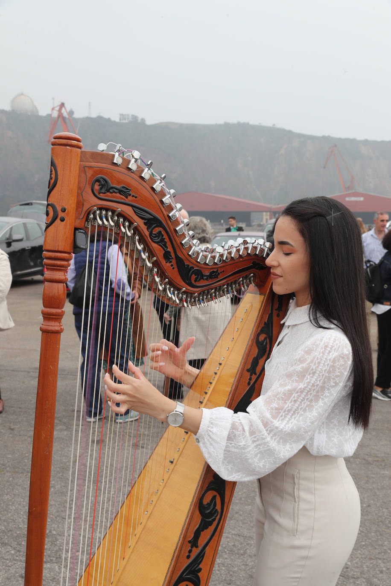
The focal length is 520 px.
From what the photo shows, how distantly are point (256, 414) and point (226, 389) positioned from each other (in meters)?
0.62

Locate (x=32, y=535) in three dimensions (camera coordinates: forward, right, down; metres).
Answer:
(0.98, -0.31, 0.46)

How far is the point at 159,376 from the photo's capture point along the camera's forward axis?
4.30 metres

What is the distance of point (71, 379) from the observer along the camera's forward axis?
508 centimetres

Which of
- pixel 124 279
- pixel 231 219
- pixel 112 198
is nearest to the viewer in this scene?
pixel 112 198

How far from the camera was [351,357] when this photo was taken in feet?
4.07

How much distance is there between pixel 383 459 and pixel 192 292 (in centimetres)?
277

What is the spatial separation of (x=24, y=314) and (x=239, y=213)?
57.5 meters

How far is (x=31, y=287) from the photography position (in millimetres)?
11273

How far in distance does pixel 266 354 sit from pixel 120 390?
632mm

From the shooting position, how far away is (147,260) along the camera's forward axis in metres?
1.24

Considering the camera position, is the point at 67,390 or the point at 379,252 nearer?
the point at 67,390

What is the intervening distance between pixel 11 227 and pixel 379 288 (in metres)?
8.28

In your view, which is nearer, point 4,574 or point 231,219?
point 4,574

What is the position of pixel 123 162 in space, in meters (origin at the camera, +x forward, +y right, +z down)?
(1.07, -0.15, -0.27)

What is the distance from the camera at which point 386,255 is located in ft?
15.9

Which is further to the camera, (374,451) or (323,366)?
(374,451)

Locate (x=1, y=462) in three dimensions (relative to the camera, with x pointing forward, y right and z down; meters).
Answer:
(3.30, -1.23, 1.08)

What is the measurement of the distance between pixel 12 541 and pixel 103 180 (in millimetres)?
2193

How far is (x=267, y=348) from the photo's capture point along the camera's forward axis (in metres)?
1.68

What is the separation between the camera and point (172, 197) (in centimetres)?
121

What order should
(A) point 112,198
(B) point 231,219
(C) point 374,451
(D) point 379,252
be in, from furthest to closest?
1. (B) point 231,219
2. (D) point 379,252
3. (C) point 374,451
4. (A) point 112,198

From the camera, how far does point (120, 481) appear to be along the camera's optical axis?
10.2ft
